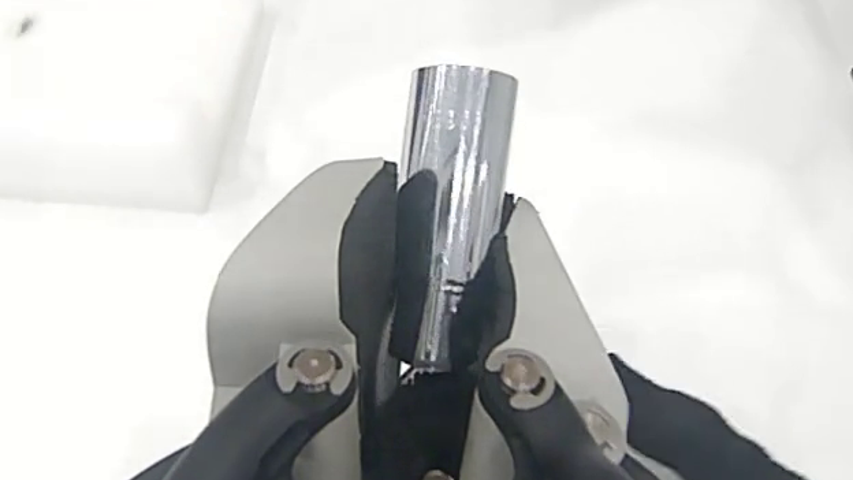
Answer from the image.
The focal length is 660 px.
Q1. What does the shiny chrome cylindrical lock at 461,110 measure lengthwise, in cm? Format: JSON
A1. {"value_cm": 5.3}

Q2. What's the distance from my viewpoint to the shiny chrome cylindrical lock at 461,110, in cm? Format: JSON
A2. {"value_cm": 11.5}

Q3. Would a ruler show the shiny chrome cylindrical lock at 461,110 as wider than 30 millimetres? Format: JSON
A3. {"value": false}

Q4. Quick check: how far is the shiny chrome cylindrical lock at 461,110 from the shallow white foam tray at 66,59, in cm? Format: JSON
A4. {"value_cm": 30.7}

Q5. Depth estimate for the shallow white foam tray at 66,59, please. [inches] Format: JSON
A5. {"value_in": 13.8}

